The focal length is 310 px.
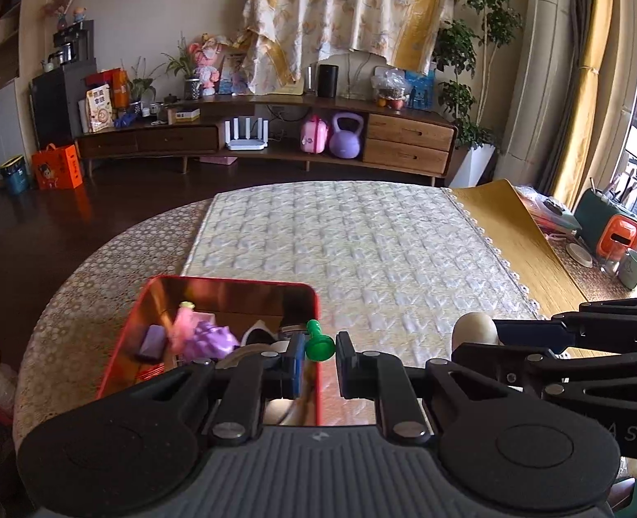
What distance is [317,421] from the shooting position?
0.200m

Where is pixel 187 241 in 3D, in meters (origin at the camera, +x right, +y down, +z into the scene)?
(-0.209, -0.028, 0.463)

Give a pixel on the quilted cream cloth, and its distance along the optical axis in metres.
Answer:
(364, 246), 0.479 metres

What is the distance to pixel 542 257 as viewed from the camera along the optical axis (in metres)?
0.510

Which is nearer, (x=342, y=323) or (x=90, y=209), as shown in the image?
(x=342, y=323)

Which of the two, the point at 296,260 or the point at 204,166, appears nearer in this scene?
the point at 296,260

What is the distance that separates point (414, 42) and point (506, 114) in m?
0.724

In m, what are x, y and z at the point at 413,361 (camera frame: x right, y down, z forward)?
(0.105, 0.112, 0.316)

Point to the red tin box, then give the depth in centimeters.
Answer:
(129, 320), 24.7 centimeters

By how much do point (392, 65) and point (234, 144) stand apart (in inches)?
41.50

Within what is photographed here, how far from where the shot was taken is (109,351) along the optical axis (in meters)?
0.288

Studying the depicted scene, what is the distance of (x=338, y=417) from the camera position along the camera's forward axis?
10.26 inches

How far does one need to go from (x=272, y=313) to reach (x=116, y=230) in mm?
1368

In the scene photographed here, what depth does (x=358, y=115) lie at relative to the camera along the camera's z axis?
156.4cm

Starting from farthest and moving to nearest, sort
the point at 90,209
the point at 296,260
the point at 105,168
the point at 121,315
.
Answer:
the point at 105,168, the point at 90,209, the point at 296,260, the point at 121,315

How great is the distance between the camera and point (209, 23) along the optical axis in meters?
1.418

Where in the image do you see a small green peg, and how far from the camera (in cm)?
(319, 342), 13.9 cm

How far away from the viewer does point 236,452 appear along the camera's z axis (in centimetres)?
5.0

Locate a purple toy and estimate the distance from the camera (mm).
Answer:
(211, 339), 255 mm

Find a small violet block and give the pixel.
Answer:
(151, 341)

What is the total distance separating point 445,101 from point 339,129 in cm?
69.9

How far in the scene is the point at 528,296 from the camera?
0.413 m
